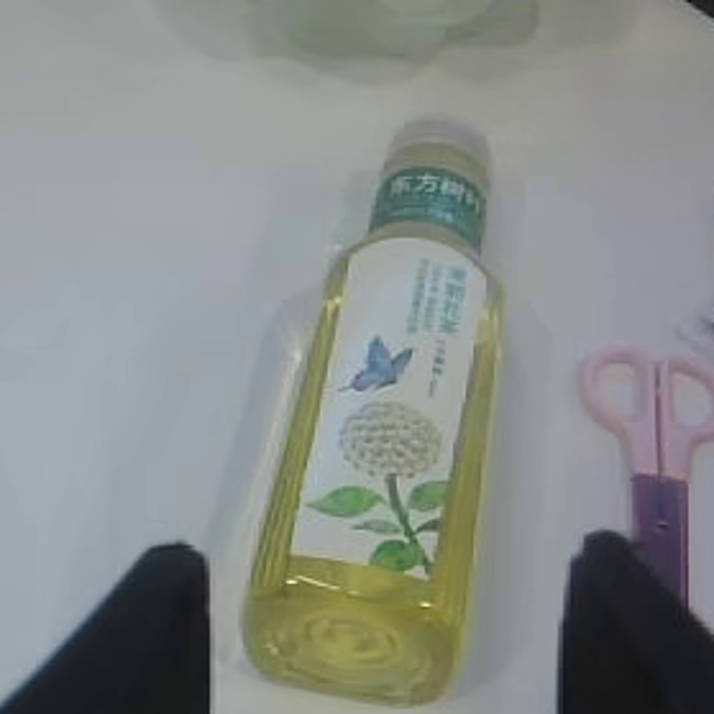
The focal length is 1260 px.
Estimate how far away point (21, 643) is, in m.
0.364
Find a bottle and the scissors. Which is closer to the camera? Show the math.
Bottle: at (367, 551), depth ≈ 32.6 cm
Scissors: at (656, 441), depth ≈ 43.2 cm
Depths: 32.6 < 43.2
Closer to the camera: bottle
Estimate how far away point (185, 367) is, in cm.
43.3
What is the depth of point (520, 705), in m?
0.369
